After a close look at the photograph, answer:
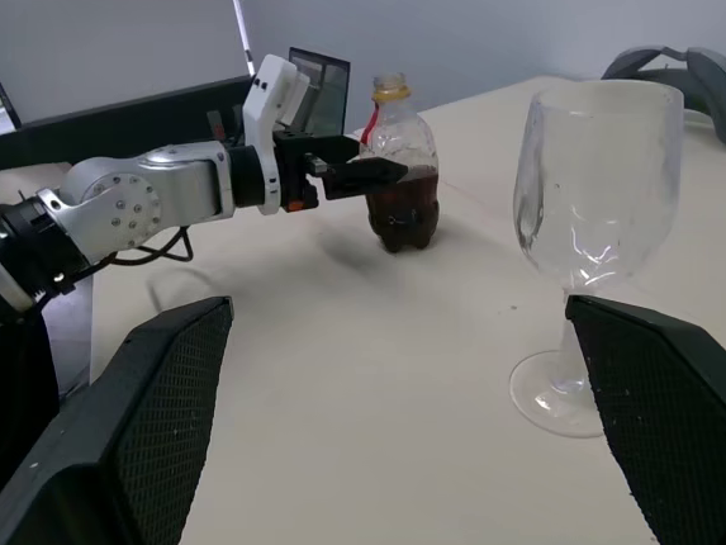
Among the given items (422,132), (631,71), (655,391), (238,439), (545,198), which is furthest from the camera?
(631,71)

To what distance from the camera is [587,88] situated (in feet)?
0.711

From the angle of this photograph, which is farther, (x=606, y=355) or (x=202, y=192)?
(x=202, y=192)

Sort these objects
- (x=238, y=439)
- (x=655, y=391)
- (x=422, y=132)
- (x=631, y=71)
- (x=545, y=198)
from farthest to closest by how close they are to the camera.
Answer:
1. (x=631, y=71)
2. (x=422, y=132)
3. (x=238, y=439)
4. (x=545, y=198)
5. (x=655, y=391)

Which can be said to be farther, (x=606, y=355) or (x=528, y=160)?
(x=528, y=160)

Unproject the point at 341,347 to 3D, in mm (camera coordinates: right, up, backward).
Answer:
(-16, -54, -366)

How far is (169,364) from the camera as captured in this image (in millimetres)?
71

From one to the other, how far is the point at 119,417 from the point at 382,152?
0.364 m

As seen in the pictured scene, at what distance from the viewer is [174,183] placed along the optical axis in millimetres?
350

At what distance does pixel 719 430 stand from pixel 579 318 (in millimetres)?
38

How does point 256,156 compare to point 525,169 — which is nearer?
point 525,169

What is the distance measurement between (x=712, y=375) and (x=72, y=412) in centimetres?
8.2

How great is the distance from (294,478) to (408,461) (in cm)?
6.3

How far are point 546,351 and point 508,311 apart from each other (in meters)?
0.047

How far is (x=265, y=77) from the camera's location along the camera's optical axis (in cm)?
36.0

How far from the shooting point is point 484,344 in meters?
0.347

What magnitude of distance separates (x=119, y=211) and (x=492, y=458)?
0.906 feet

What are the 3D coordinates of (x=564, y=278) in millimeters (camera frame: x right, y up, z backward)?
(90, -3, -231)

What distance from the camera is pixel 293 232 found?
519 millimetres

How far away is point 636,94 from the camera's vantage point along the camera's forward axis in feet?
0.668

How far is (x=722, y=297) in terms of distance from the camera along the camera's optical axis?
1.170 feet

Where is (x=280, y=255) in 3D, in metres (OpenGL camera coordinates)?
(-0.079, 0.016, -0.486)

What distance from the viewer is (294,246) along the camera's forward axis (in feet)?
1.620
